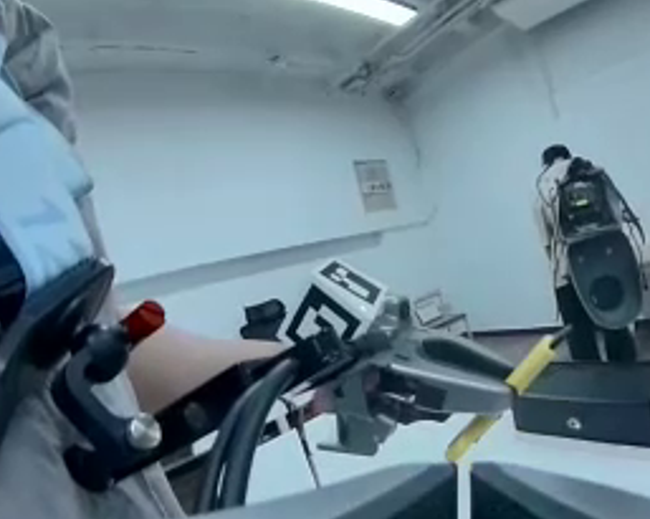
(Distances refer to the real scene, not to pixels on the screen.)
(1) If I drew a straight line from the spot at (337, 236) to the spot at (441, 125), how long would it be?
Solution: around 166 centimetres
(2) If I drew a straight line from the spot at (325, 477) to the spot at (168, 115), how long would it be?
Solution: around 309 centimetres
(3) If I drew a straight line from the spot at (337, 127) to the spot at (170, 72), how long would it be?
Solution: around 160 centimetres
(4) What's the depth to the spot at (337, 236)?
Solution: around 364 centimetres
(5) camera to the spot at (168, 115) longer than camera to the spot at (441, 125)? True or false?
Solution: false
